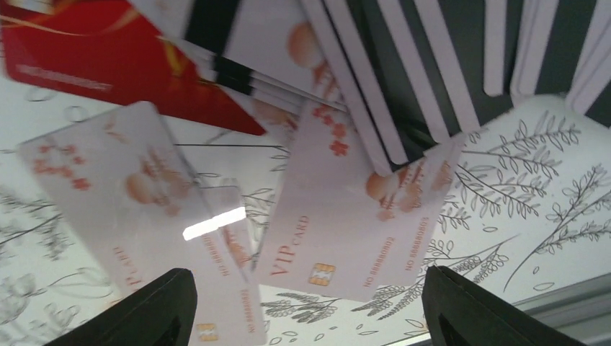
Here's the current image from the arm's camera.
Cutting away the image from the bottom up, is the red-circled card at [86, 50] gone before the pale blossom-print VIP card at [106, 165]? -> No.
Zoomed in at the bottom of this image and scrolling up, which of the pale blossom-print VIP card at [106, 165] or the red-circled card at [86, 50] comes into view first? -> The pale blossom-print VIP card.
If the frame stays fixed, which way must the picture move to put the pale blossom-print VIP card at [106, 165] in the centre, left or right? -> Right.
